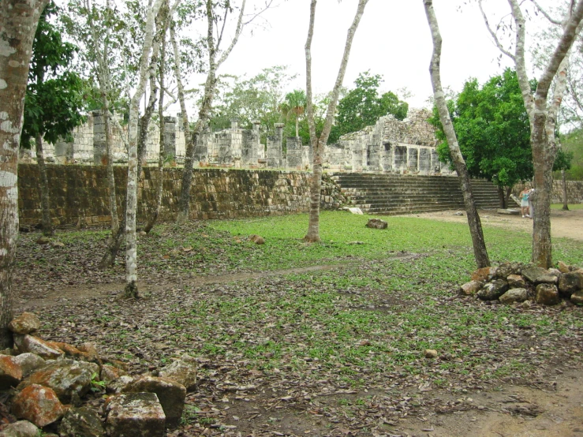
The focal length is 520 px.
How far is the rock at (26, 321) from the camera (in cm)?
386.7
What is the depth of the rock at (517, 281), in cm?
659.8
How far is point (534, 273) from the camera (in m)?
6.566
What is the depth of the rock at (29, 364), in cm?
335.2
